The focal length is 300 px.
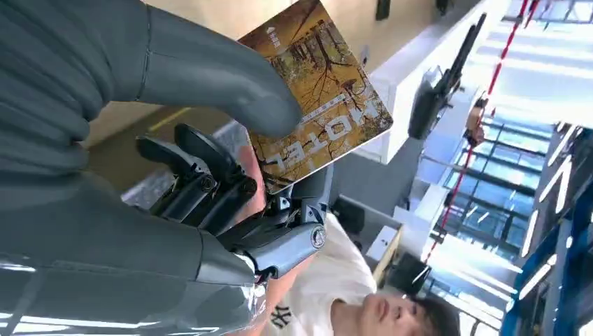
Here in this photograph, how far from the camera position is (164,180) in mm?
249

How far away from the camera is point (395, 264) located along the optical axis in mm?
3373

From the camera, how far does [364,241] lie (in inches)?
129.13

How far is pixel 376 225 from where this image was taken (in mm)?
3243

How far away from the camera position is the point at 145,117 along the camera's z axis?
1.501 ft

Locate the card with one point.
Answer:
(317, 99)

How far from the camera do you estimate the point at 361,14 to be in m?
0.912

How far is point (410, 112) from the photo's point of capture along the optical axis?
74.8 cm
